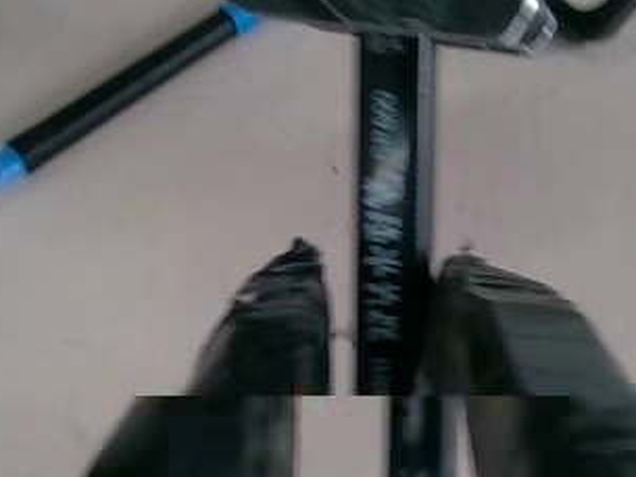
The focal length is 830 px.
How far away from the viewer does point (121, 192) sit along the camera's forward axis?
227 mm

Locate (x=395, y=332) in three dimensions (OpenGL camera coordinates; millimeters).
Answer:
(10, -12, -104)

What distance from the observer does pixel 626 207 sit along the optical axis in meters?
0.234

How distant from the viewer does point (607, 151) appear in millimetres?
243

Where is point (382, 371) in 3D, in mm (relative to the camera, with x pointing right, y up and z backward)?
(8, -17, -105)

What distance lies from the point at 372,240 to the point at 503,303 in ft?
0.069

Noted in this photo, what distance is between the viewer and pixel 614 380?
0.233 ft

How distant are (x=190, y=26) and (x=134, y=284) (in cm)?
8.8

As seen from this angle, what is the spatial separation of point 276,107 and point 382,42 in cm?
15.6

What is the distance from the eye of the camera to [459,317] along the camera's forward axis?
89mm

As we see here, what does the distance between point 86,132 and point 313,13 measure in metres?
0.158

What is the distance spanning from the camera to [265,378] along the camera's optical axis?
7.4 centimetres

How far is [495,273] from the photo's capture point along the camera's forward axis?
9.8 centimetres

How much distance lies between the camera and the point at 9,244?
217 millimetres

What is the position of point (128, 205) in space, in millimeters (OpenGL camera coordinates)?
(-53, 9, -225)

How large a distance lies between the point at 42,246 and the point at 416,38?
0.158 meters

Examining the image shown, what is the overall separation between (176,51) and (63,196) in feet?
0.179

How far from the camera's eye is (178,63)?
0.788 feet
